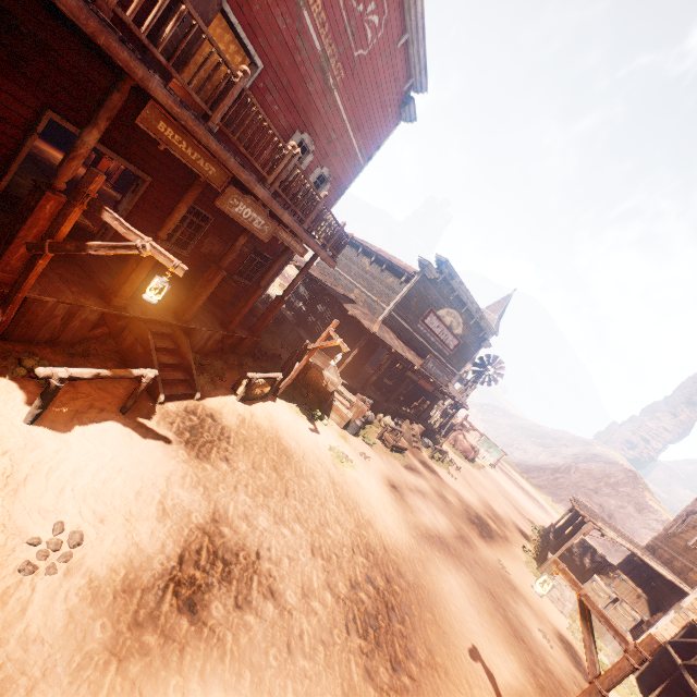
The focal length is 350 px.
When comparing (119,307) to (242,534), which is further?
(119,307)

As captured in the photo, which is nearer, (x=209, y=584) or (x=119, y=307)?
(x=209, y=584)

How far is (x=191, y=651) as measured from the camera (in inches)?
159

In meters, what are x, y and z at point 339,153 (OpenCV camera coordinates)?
(-0.36, -7.66, 13.66)

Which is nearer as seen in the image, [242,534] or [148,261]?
[242,534]

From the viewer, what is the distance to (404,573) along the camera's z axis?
8.60 metres

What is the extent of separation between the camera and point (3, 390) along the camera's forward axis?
16.6 feet

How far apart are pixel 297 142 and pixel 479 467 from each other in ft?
98.0

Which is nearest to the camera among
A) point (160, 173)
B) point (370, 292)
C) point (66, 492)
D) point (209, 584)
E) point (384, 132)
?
point (66, 492)

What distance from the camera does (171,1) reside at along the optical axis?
6.82 meters

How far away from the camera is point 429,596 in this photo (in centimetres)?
855

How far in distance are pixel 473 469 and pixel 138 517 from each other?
28.1 m

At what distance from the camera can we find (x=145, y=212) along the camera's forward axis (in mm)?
9367

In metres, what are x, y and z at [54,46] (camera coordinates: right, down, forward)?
(-5.10, -5.25, 6.06)

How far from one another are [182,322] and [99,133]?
185 inches

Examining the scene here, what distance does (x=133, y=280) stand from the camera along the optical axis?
7105mm

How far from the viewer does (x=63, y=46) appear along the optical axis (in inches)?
242

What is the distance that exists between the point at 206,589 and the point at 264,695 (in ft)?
4.60

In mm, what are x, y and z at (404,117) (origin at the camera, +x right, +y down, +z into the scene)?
(2437, -10054, 15141)

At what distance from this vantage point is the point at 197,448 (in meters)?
7.03

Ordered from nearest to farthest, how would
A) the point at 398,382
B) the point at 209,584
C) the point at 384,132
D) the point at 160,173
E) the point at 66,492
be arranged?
1. the point at 66,492
2. the point at 209,584
3. the point at 160,173
4. the point at 384,132
5. the point at 398,382

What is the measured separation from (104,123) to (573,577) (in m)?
10.6

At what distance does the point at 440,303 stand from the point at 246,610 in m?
17.8
